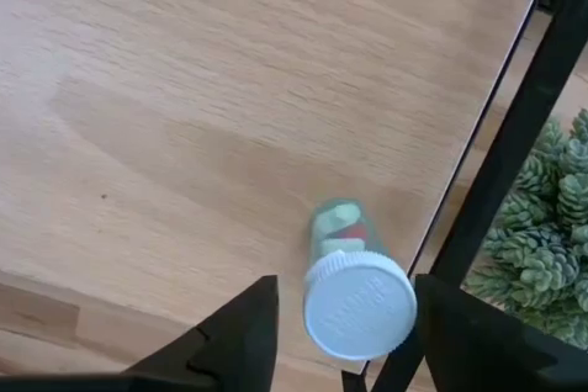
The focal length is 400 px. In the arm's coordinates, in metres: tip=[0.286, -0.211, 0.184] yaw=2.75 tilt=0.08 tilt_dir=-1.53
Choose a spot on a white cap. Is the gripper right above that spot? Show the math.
White cap: pixel (359, 303)
Spot straight below the gripper: (354, 289)
Gap right in the picture ≈ 0.000 m
Gap up in the picture ≈ 0.003 m
Picture right, in the arm's axes = (cos(yaw), sin(yaw)) = (cos(2.75), sin(2.75)) = (-0.924, 0.382)
Picture up, in the arm's axes = (-sin(yaw), cos(yaw)) = (-0.382, -0.924)
Move = gap right · picture right + gap up · picture up = 0.000 · (-0.924, 0.382) + 0.003 · (-0.382, -0.924) = (-0.001, -0.003) m
Target = tip + move = (0.286, -0.211) + (-0.001, -0.003) = (0.285, -0.214) m
Distance to move = √((-0.001)² + (-0.003)²) = 0.003 m
Lined up (within 0.02 m)? 0.003 < 0.02, so yes
